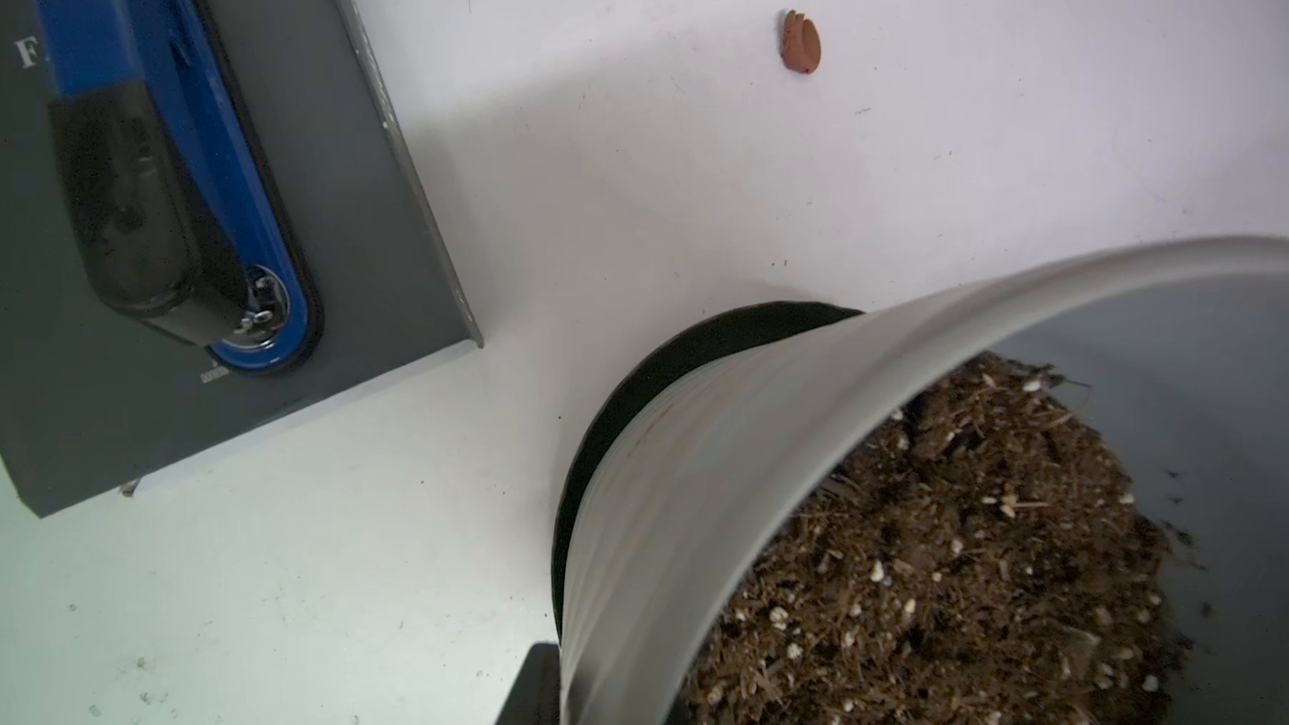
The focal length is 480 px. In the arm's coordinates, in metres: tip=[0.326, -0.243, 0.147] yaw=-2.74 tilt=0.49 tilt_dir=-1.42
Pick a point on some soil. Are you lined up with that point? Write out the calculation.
Soil: at (935, 662)
Where the gripper would land: (597, 665)
Gap right in the picture ≈ 0.105 m
Gap up in the picture ≈ -0.024 m
Picture right, in the arm's axes = (cos(yaw), sin(yaw)) = (cos(-2.74), sin(-2.74)) = (-0.920, -0.391)
Picture up, in the arm's axes = (-sin(yaw), cos(yaw)) = (0.391, -0.920)
Move = gap right × picture right + gap up × picture up = 0.105 × (-0.920, -0.391) + (-0.024) × (0.391, -0.920) = (-0.106, -0.019) m
Target = tip + move = (0.326, -0.243) + (-0.106, -0.019) = (0.220, -0.262) m
Length of the move = √((-0.106)² + (-0.019)²) = 0.108 m
Lined up (within 0.02 m)? 0.108 ≥ 0.02, so no
